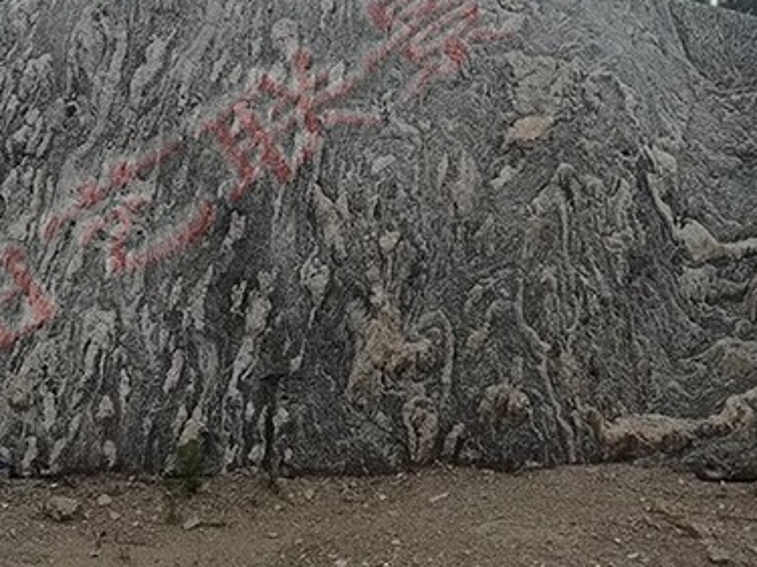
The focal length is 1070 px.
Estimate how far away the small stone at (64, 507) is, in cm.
489.1
